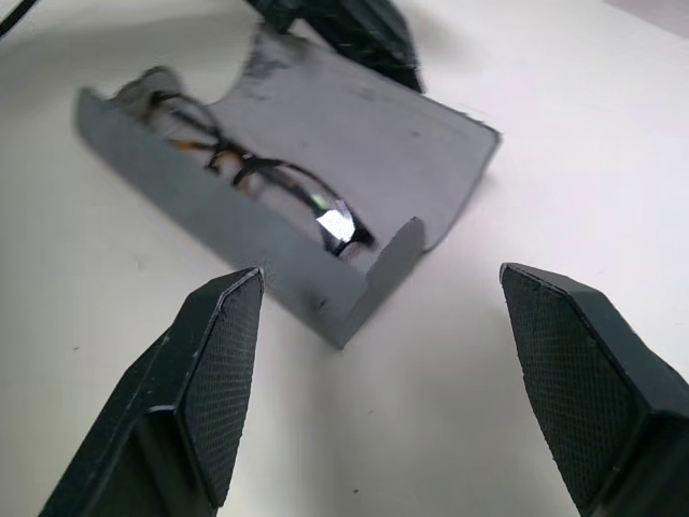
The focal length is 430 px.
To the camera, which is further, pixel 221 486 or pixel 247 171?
pixel 247 171

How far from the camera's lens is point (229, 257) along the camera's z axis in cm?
17.1

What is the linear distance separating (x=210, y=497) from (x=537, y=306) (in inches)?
2.70

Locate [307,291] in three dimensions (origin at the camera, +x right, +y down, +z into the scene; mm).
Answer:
(-11, 12, 152)

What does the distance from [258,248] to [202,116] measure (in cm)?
9.7

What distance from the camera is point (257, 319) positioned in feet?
0.321

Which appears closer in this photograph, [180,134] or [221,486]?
[221,486]

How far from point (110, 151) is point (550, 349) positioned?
0.203 meters

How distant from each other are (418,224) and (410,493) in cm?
9.1

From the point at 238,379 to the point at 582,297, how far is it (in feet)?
0.211

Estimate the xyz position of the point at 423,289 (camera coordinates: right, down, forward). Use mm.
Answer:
(33, 12, 168)

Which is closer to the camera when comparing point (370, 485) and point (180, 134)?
point (370, 485)

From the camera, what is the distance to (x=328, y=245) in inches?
6.78

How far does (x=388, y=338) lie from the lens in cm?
15.5

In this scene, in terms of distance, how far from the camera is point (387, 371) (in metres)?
0.148

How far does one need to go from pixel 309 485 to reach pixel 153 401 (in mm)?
83

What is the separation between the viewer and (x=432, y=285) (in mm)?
169

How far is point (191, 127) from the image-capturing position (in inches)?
8.31

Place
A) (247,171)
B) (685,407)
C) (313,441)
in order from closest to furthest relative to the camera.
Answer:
(685,407), (313,441), (247,171)

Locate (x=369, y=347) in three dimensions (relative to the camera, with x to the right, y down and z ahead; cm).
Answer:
(1.1, 3.2, 15.3)

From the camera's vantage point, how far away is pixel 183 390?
0.059m

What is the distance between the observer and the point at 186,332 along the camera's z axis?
6.8 cm

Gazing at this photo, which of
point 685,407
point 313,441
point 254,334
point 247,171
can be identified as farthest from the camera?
point 247,171
